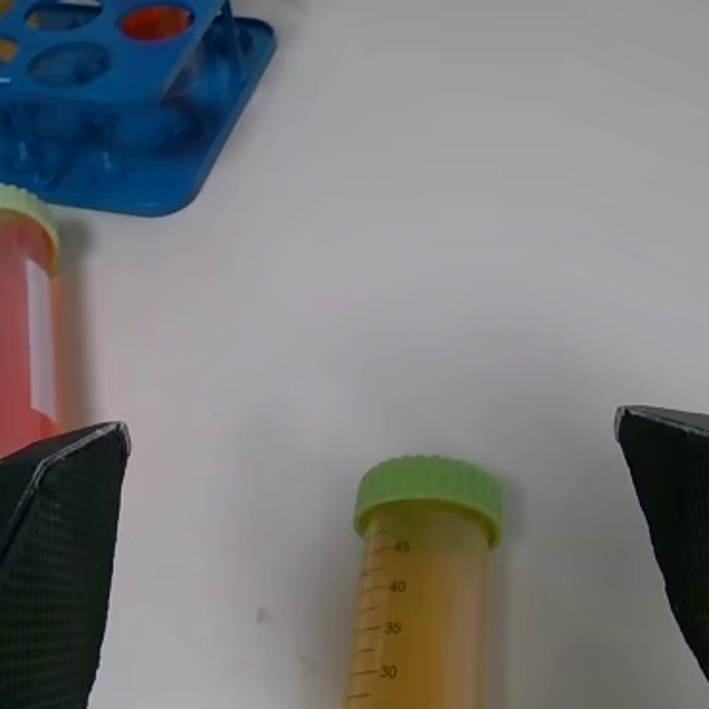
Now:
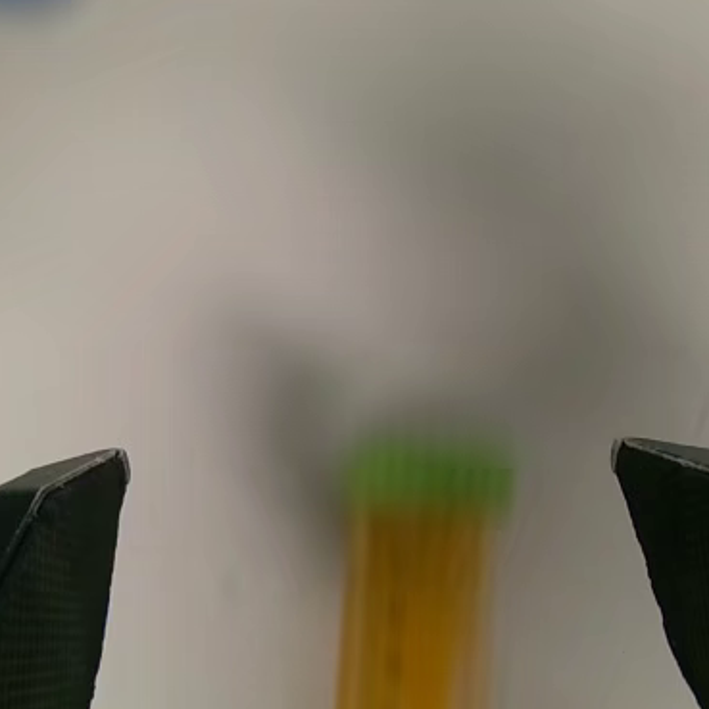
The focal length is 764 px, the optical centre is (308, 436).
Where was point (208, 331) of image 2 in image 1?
[253, 436]
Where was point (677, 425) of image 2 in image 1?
hidden
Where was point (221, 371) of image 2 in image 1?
[261, 465]
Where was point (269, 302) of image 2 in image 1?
[305, 417]
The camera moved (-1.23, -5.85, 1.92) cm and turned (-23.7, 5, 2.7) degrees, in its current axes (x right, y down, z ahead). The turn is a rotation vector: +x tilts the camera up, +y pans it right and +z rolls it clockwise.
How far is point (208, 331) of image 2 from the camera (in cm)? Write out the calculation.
Match in image 1: (253, 436)
Lens distortion: small
Without the rotation = (253, 436) rotated by (23.7, -5, -2.7) degrees = (168, 103)
Disparity in y = 103 - 331 = -228 px
Pixels from centre = 103 - 436 = -333 px
Depth = (focal length * move down - pixels from centre * move ahead) / disparity = (764 * (-5.85) - (-333) * 1.92) / (-228) = (-4469.4 - (-639.36)) / (-228) = -3830.04 / (-228) = 16.8 cm
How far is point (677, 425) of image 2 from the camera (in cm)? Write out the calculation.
Match in image 1: hidden, so can't triangulate
Estimated depth ~ 15.7 cm
